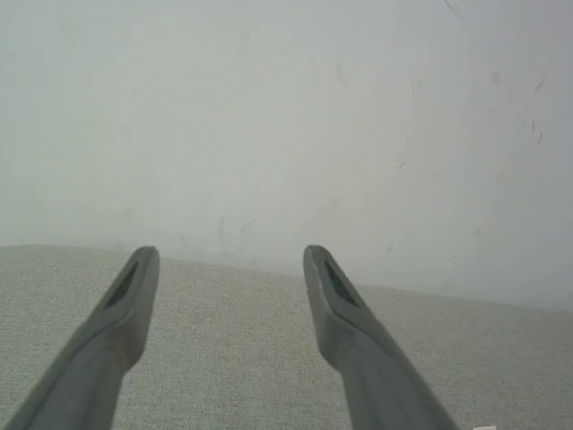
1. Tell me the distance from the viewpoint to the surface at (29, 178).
488 millimeters.
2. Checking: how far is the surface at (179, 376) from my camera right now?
258 millimeters.
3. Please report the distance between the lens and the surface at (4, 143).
462 millimeters.
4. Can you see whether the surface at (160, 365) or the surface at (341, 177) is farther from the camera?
The surface at (341, 177).
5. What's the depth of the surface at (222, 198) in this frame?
530 millimeters.
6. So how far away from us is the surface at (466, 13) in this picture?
450 millimeters.
